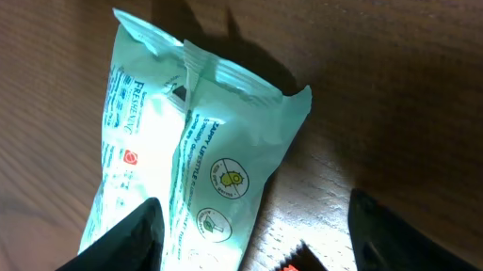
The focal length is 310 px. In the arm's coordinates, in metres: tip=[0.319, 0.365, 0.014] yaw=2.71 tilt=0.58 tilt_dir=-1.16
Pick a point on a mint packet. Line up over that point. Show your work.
Mint packet: at (189, 175)
Where the gripper would land: (248, 220)
Gap right in the image ≈ -0.016 m
Gap up in the image ≈ 0.013 m
Image right, in the arm's axes = (cos(yaw), sin(yaw)) = (cos(2.71), sin(2.71)) = (-0.908, 0.418)
Image up, in the arm's axes = (-sin(yaw), cos(yaw)) = (-0.418, -0.908)
Move = gap right × image right + gap up × image up = -0.016 × (-0.908, 0.418) + 0.013 × (-0.418, -0.908) = (0.009, -0.018) m
New position = tip + move = (0.319, 0.365) + (0.009, -0.018) = (0.328, 0.347) m
Distance to move = √(0.009² + (-0.018)²) = 0.02012 m
Lined up already (within 0.02 m)? 0.02012 ≥ 0.02, so no
